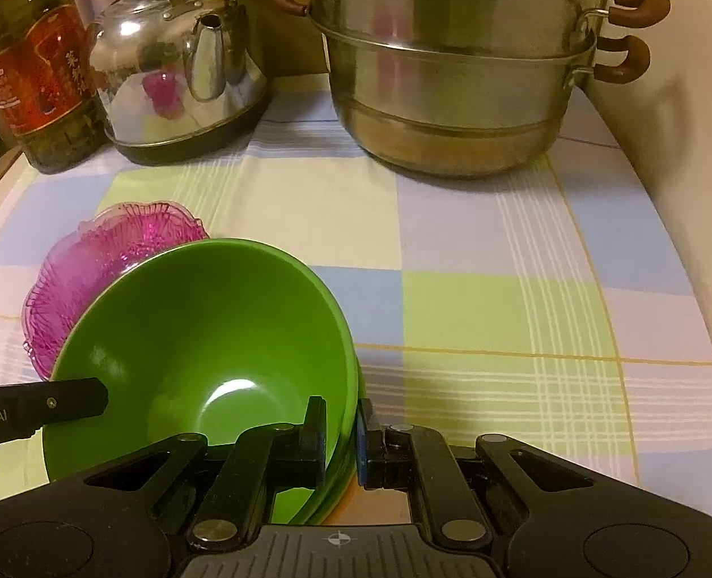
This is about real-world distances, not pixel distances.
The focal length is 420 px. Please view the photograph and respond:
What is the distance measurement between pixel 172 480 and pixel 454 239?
33.6cm

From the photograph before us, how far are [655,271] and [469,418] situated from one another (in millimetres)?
248

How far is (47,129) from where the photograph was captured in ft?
1.401

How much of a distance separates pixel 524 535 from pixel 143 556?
0.056 m

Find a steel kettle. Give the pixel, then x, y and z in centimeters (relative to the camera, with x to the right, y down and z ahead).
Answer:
[181, 63], at (-18.2, -24.3, 37.8)

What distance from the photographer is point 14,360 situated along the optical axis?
315 millimetres

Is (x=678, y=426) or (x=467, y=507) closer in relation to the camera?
(x=467, y=507)

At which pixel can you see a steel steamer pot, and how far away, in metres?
[453,51], 0.288 metres

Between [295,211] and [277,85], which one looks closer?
[295,211]

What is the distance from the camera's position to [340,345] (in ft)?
0.462

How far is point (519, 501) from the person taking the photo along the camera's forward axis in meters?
0.063

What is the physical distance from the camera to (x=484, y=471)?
0.081 meters

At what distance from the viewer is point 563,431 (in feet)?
0.868

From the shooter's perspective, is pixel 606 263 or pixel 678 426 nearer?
pixel 678 426

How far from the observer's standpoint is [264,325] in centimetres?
19.0

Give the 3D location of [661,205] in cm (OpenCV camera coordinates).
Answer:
(35.1, -9.8, 38.6)

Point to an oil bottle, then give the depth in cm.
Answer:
(26, 67), 34.9 cm

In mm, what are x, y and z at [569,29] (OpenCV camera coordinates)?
(174, -211, 263)

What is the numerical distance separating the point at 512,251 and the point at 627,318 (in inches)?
4.78

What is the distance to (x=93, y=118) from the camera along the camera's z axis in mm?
474

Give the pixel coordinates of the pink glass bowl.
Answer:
(78,277)
